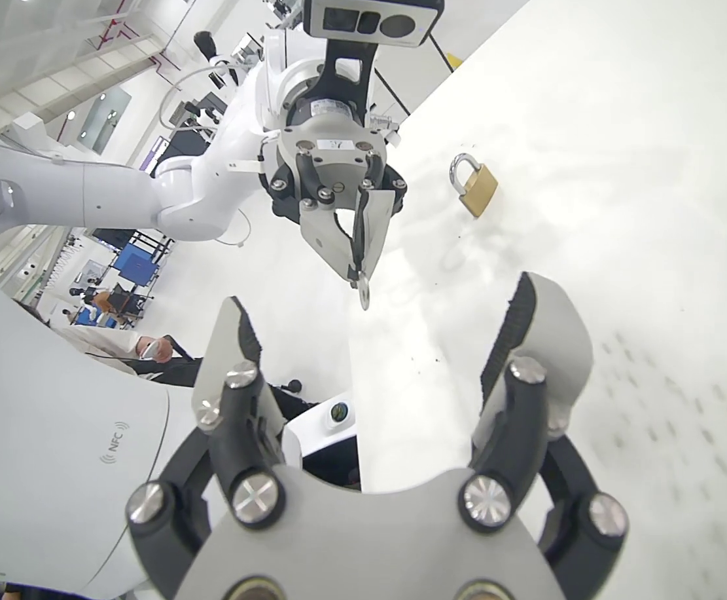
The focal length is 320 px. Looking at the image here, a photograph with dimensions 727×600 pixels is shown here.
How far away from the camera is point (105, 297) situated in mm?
4241

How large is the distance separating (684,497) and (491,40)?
619mm

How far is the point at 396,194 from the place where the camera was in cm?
19.9

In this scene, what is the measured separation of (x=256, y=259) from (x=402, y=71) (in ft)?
6.805

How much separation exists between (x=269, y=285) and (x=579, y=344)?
269.4cm

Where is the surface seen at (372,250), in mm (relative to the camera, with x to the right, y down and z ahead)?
(6, -27, 167)

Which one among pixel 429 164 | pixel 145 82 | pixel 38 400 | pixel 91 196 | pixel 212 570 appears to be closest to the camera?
pixel 212 570

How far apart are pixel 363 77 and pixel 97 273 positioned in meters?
5.545

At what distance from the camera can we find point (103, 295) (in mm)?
4219

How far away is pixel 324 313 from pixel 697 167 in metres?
1.721

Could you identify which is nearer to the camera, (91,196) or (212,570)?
(212,570)

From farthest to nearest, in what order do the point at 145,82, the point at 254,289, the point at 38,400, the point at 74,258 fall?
the point at 145,82
the point at 74,258
the point at 254,289
the point at 38,400

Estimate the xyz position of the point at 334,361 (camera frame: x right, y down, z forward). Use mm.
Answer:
(-140, 301, 1581)

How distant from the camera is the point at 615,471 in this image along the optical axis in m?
0.166

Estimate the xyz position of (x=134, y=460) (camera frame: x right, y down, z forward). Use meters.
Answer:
(-0.222, 0.156, 0.294)

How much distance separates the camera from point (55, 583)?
0.251m

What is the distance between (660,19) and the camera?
26.4 centimetres

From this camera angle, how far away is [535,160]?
0.306m

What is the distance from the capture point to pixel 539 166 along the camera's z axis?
29.9 cm

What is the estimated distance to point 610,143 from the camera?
0.254 m

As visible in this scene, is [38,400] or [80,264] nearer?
[38,400]

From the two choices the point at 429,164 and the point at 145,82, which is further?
the point at 145,82
